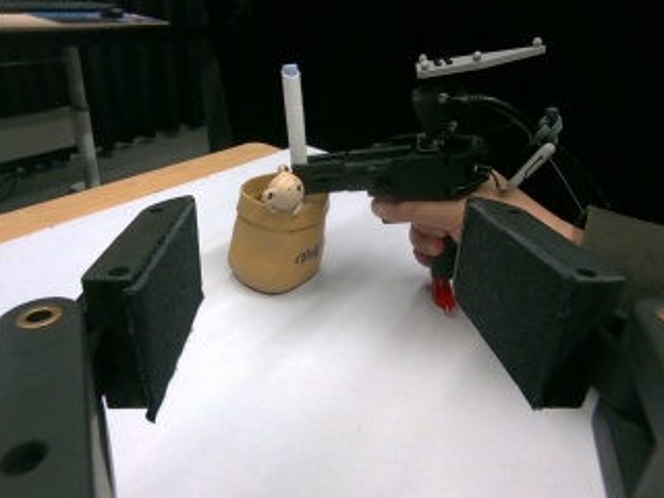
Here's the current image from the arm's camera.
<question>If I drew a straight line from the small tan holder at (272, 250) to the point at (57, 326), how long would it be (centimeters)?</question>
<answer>28.7</answer>
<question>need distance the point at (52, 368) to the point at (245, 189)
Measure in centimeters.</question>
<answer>31.9</answer>
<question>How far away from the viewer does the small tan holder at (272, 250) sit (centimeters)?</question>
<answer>35.2</answer>
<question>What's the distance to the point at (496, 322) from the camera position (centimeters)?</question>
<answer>10.0</answer>
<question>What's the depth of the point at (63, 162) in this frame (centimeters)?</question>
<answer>216.5</answer>
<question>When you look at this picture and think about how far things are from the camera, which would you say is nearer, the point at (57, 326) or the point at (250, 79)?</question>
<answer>point at (57, 326)</answer>
